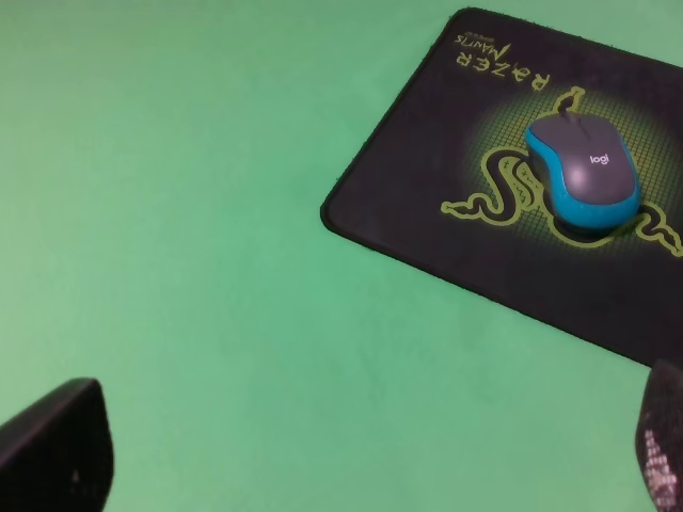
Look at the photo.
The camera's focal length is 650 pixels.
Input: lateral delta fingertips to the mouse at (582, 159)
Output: Best guess: 144 mm right.
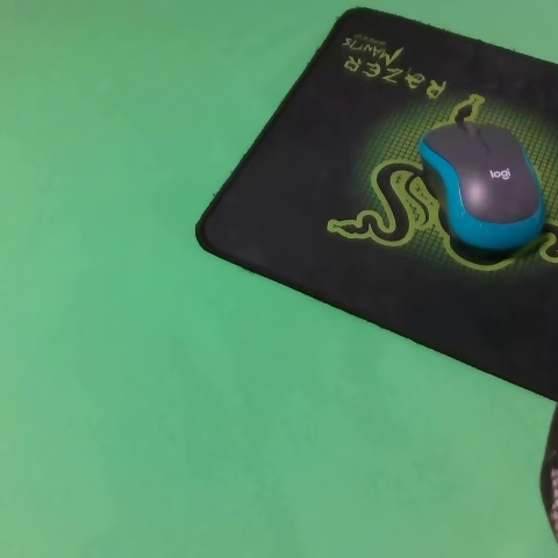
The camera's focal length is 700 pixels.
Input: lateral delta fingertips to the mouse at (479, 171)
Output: Best guess: 144 mm right.
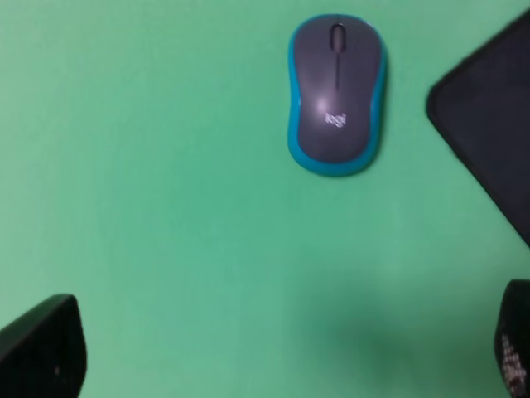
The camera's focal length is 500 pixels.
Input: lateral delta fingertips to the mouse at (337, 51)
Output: Best guess: 38 mm right.
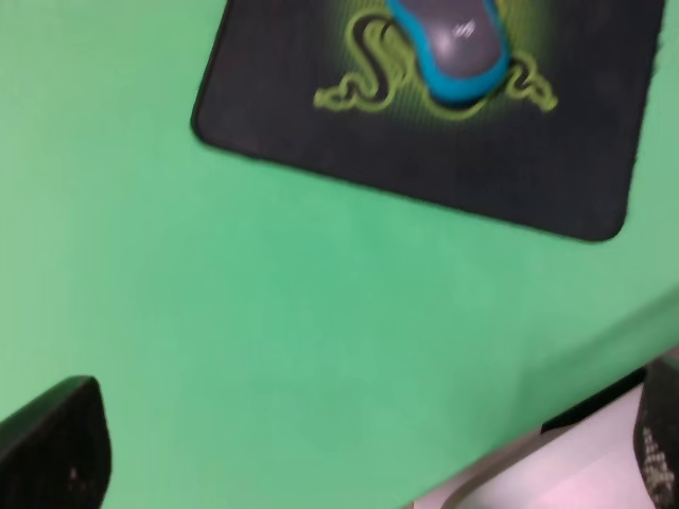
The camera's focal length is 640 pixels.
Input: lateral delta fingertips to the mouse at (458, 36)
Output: Best guess: 65 mm right.
